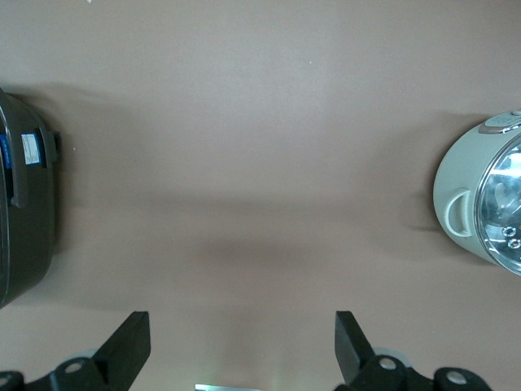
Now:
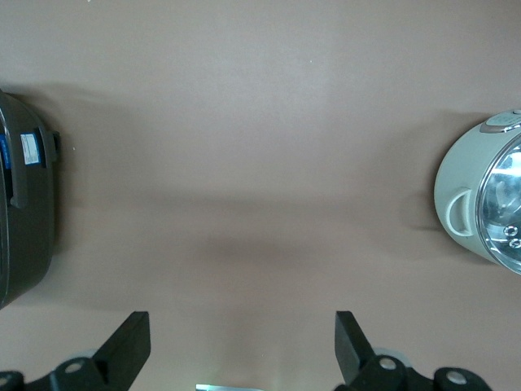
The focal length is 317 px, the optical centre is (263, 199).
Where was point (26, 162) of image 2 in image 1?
[27, 162]
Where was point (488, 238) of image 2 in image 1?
[487, 238]
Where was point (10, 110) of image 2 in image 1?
[11, 110]
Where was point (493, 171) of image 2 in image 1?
[492, 172]
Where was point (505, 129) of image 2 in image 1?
[503, 130]
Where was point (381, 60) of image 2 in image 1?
[380, 61]
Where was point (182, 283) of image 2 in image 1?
[182, 283]
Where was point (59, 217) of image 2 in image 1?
[60, 217]
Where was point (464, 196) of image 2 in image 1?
[463, 197]
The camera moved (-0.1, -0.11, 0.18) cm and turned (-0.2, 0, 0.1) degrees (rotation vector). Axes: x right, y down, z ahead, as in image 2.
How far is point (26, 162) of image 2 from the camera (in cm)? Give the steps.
Same point in image 1: (27, 162)
Lens distortion: small
Without the rotation = (27, 162) rotated by (0.2, 0, -0.1) degrees = (27, 161)
Disparity in x = 27 − 26 = 1 px, too small to triangulate
Estimated depth ≈ 42.5 cm
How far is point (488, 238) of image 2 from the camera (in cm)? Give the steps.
Same point in image 1: (487, 238)
Lens distortion: small
Without the rotation = (487, 238) rotated by (0.2, 0, -0.1) degrees = (487, 236)
Disparity in y = 236 − 238 = -2 px, too small to triangulate
Estimated depth ≈ 45.4 cm
